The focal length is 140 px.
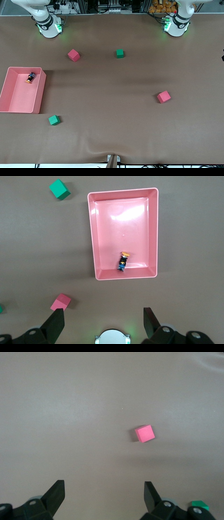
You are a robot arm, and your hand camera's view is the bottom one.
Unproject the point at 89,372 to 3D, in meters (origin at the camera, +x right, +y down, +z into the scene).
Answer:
(-0.104, -0.292, 0.603)

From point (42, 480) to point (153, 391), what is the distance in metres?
0.669

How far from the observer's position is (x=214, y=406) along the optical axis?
2.071ft

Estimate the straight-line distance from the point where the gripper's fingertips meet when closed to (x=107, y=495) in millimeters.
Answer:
544

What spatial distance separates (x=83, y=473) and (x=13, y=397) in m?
0.474

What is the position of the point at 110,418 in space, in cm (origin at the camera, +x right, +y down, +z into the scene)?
(-1.2, -8.7, 62.5)

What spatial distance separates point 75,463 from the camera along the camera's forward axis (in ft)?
2.103

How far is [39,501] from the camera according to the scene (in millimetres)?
110

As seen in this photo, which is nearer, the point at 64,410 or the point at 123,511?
the point at 64,410

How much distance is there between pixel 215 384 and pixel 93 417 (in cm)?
58.4

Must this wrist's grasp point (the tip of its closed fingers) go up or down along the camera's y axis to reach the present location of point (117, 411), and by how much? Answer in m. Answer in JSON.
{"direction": "up", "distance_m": 0.184}

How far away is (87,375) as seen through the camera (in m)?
0.604

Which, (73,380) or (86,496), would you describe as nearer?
(73,380)

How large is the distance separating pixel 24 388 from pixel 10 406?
0.105m

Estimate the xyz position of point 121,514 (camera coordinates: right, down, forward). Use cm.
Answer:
(4.1, 38.3, 67.3)

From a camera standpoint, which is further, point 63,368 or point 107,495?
point 107,495

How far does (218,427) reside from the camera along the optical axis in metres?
0.641

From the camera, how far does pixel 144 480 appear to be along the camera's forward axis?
0.659 m

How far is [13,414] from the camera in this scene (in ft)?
2.004

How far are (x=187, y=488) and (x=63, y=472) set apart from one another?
0.610m

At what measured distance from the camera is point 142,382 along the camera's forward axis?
0.613m

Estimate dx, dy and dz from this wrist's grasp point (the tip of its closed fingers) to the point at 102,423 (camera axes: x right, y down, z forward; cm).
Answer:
(-4.1, -12.6, 46.2)

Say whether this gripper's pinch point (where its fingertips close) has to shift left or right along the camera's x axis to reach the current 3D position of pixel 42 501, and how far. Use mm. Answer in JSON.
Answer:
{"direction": "left", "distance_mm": 49}

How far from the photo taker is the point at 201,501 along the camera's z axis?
2.209ft

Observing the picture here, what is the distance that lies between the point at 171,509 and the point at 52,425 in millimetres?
624
